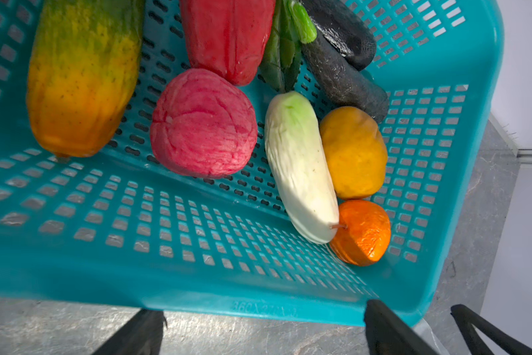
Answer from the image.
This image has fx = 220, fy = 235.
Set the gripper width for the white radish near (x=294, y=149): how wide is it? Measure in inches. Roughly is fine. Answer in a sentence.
The physical width of the white radish near (x=294, y=149) comes out to 2 inches.
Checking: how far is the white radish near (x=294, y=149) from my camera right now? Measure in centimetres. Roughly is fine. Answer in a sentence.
The depth of the white radish near (x=294, y=149) is 18 centimetres.
